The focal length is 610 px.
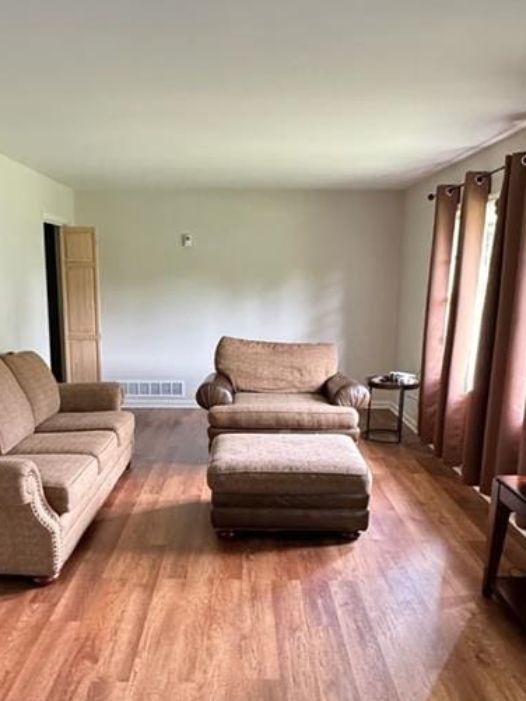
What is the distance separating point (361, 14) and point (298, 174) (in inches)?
137

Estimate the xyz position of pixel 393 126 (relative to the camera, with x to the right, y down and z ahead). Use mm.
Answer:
(776, -1328, 3825)

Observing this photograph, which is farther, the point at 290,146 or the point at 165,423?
the point at 165,423

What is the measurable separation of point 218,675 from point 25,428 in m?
2.18

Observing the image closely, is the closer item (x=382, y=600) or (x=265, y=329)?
(x=382, y=600)

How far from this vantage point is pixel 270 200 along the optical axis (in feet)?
22.0

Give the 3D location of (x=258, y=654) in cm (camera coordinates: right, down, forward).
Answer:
(-2, 121, 233)

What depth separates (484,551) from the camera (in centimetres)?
330

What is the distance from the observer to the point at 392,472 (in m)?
4.64

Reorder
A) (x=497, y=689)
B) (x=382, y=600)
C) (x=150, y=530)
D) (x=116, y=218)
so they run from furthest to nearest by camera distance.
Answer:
(x=116, y=218) → (x=150, y=530) → (x=382, y=600) → (x=497, y=689)

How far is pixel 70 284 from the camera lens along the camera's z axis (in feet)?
19.3

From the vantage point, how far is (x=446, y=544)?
3374 millimetres

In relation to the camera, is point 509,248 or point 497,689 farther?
point 509,248

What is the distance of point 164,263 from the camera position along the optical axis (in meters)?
6.70

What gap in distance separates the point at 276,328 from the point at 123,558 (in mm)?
4016

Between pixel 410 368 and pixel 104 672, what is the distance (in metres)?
4.78

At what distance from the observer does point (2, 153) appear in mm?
4567

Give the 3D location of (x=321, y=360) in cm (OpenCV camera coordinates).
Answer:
(50, 10, 535)

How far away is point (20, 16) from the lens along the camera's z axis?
2.13 m

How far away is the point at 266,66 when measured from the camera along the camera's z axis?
8.82 ft

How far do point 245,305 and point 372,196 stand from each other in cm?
178

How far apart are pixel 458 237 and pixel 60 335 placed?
3925 mm

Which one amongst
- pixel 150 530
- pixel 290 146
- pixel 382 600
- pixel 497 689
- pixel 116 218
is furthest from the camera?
pixel 116 218
